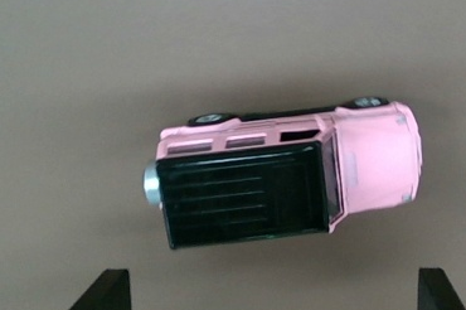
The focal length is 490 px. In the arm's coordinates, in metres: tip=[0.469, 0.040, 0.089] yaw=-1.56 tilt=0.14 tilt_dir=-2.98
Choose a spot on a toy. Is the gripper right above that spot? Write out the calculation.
Toy: at (289, 177)
Where the gripper would land: (279, 217)
Gap right in the image ≈ 0.004 m
Gap up in the image ≈ 0.018 m
Image right, in the arm's axes = (cos(yaw), sin(yaw)) = (cos(-1.56), sin(-1.56)) = (0.011, -1.000)
Image up, in the arm's axes = (-sin(yaw), cos(yaw)) = (1.000, 0.011)
Move = gap right × image right + gap up × image up = 0.004 × (0.011, -1.000) + 0.018 × (1.000, 0.011) = (0.018, -0.004) m
Goal = tip + move = (0.469, 0.040) + (0.018, -0.004) = (0.487, 0.036) m
Distance to move = √(0.018² + (-0.004)²) = 0.018 m
Lined up (within 0.02 m)? 0.018 < 0.02, so yes
